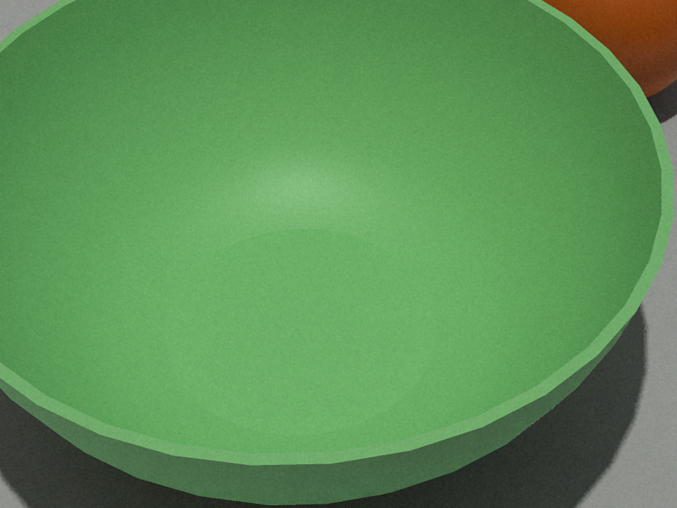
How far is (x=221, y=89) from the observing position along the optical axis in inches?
17.18

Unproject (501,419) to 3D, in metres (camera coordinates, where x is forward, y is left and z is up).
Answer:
(0.301, -0.035, -0.036)

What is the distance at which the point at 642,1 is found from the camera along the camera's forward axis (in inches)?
17.12

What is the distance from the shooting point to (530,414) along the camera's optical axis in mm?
310

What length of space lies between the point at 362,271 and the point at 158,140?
7.5 centimetres

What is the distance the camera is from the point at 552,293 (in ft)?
1.271

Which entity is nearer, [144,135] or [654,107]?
[144,135]

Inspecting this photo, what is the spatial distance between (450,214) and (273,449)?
0.097 metres

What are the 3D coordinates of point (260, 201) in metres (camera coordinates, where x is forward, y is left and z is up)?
(0.438, 0.024, 0.016)

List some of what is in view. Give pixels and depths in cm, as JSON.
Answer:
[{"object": "bowl", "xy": [315, 233], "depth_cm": 43.2}]

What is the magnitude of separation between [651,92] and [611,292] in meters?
0.125

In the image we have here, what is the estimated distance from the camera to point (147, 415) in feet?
1.239

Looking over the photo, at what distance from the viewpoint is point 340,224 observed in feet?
1.422

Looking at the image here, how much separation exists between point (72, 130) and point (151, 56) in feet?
0.112

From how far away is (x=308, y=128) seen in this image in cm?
44.1

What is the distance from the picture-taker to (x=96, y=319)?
398 mm

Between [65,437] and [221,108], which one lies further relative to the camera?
[221,108]

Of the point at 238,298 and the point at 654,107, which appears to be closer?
the point at 238,298
